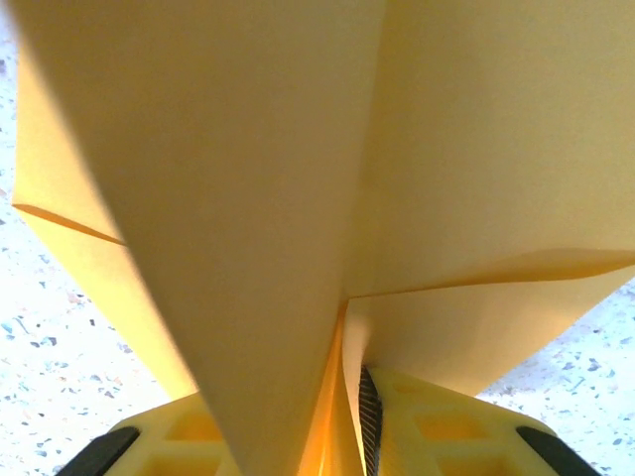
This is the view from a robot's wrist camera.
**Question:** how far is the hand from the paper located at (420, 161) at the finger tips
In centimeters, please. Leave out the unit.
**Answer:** 5.6

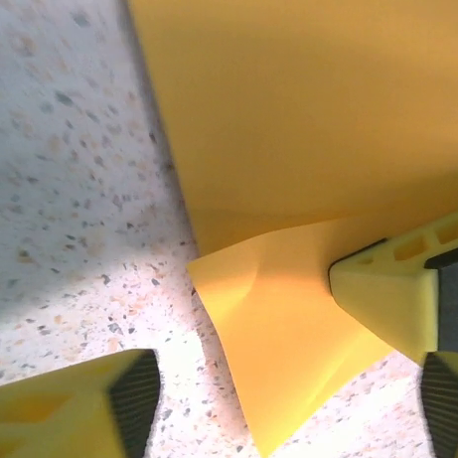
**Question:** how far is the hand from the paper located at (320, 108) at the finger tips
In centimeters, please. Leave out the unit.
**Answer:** 8.3

